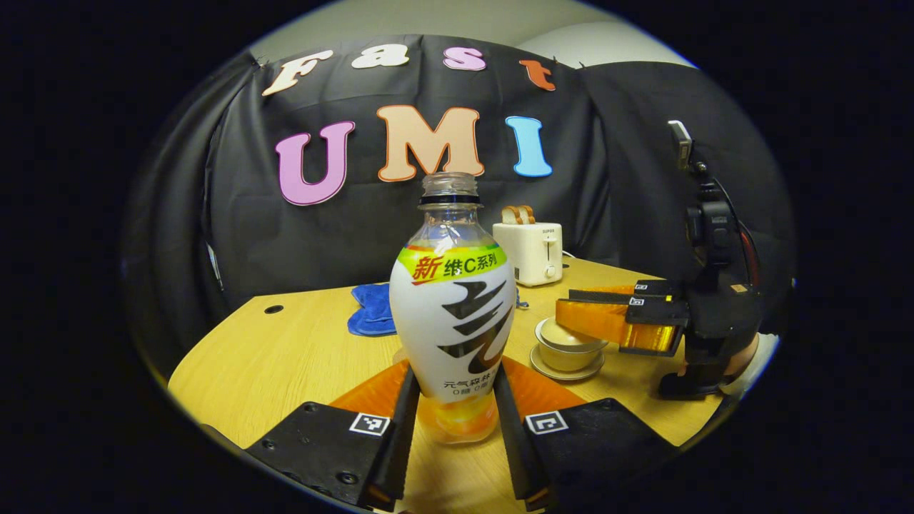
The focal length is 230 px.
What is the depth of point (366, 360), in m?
0.272
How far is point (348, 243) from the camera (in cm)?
66.4
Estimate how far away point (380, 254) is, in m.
0.704
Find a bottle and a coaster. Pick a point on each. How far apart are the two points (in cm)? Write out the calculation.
Bottle: at (452, 277), depth ≈ 8.0 cm
Coaster: at (563, 375), depth ≈ 19.8 cm
Difference across the image ≈ 17.7 cm
Depth difference = 19.8 - 8.0 = 11.8 cm
Distance = sqrt(difference across the image^2 + depth difference^2) = sqrt(17.7^2 + 11.8^2) = 21.3 cm
